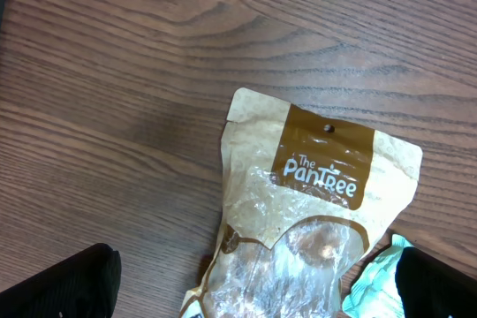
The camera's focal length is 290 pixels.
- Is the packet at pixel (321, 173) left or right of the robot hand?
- right
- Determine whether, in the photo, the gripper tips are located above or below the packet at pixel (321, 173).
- In the photo, the gripper tips are below the packet at pixel (321, 173).
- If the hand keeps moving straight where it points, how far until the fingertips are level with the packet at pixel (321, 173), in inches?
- Approx. 4 inches.
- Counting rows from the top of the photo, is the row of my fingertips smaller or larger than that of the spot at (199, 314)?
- The row number is smaller for the fingertips.
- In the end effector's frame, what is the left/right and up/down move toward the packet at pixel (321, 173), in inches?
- 2 inches right and 1 inch down.
